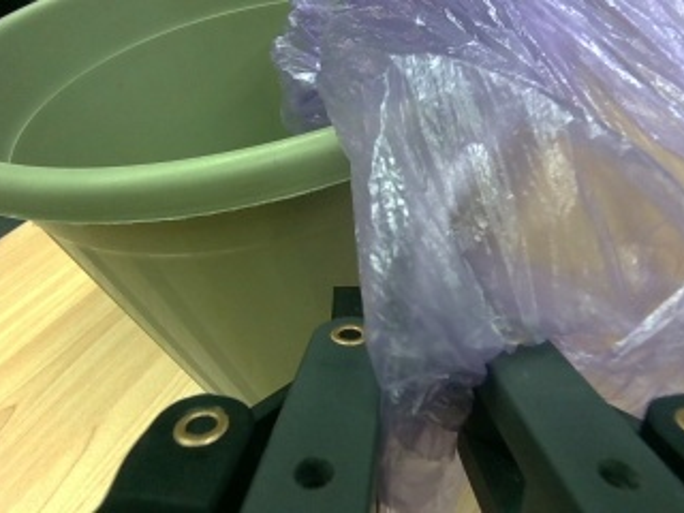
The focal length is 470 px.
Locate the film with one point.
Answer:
(573,182)

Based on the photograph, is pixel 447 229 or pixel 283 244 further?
pixel 283 244

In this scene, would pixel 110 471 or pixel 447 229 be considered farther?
pixel 110 471

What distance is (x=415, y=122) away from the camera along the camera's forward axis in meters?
0.082

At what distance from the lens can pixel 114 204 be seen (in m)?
0.101

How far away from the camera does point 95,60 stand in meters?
0.229

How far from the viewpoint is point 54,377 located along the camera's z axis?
31.4cm

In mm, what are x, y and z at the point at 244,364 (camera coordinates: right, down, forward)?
(-34, 38, 166)

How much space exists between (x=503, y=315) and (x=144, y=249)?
0.306ft

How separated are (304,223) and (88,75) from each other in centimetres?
17.9

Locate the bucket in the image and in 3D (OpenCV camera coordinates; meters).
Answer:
(157,182), at (-0.039, -0.015, 0.099)

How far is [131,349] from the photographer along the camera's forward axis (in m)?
0.320

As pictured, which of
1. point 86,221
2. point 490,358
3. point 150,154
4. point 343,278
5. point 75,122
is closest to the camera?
point 490,358

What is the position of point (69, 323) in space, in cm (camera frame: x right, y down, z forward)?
(-19.8, 4.9, 34.6)

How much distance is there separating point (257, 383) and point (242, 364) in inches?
0.54

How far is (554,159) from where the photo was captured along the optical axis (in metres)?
0.083

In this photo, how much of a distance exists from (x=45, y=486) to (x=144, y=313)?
178 millimetres

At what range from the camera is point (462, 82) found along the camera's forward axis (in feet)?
0.277

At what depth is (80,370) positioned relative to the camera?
0.315 m
